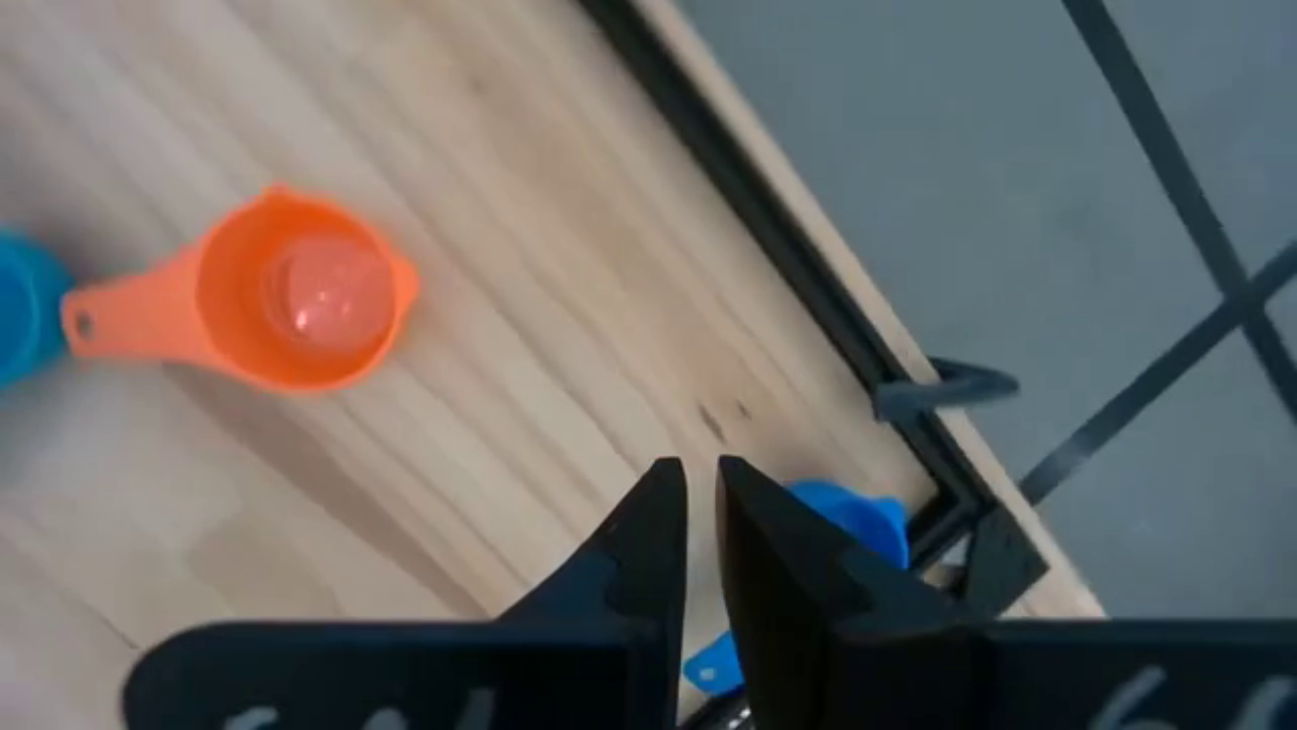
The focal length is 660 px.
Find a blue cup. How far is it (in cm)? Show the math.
Position in the image: (33, 274)
Edges: (36, 246), (36, 370)
Span in pixels = 370 - 246 = 124 px
Real span ≈ 5.4 cm
Depth = focal length × real span / span in pixels = 660 × 5.4 / 124 = 28.7 cm
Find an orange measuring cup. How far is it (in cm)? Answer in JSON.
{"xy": [276, 303], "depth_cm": 33.1}
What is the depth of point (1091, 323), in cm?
137.0
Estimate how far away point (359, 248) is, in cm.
33.3
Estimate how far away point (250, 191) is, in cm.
32.3
